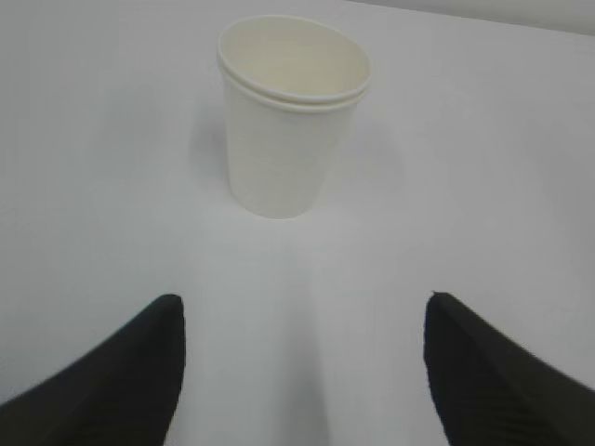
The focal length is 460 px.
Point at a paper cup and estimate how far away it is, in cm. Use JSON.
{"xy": [296, 76], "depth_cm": 25.5}
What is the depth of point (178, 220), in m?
0.247
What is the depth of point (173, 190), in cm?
26.2
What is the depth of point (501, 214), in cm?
29.4
